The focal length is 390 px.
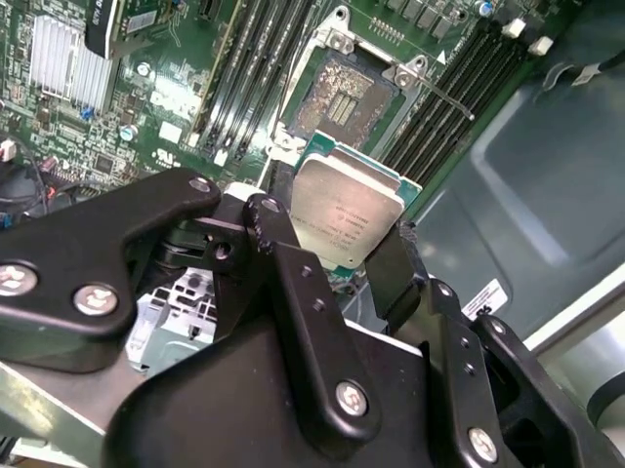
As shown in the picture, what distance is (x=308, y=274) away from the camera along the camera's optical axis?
88 mm

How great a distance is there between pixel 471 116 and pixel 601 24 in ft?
0.252

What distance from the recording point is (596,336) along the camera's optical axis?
31.3 centimetres

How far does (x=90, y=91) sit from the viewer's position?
0.237m

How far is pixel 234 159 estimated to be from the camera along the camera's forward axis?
270mm

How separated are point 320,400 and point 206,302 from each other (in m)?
0.298

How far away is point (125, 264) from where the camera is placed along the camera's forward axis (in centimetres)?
7.1

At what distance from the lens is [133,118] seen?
25.5 cm

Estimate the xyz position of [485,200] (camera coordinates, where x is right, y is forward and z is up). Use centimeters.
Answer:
(10.5, 23.2, 1.9)

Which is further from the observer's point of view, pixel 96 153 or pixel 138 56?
pixel 96 153

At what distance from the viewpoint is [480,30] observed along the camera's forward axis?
21.9 cm

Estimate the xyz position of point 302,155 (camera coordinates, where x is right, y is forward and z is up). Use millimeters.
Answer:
(-3, 137, 27)

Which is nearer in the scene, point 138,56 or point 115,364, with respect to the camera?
point 115,364

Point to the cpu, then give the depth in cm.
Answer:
(347, 207), 14.5 cm

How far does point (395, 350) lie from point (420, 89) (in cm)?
19.7

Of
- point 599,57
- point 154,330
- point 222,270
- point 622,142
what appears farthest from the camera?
point 154,330

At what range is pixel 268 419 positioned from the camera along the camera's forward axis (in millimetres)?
60

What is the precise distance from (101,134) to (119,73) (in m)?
0.046
